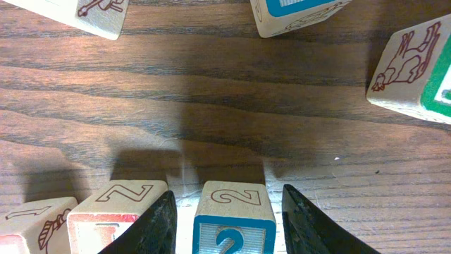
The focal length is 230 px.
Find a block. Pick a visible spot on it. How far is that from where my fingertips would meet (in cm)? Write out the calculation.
Where the fingertips would meet: at (222, 210), depth ~ 9.5 cm
Block: at (234, 219), depth ~ 7.8 cm
Ahead = object depth - fingertip depth = 7.8 - 9.5 = -1.7 cm
Right of the fingertips ~ 0.4 cm
Down from the fingertips ~ -0.3 cm
Straight-line distance = sqrt(ahead**2 + right**2 + down**2) = sqrt((-1.7)**2 + 0.4**2 + (-0.3)**2) = 1.8 cm
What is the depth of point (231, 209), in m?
0.08
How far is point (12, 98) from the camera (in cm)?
10.8
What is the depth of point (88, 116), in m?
0.11
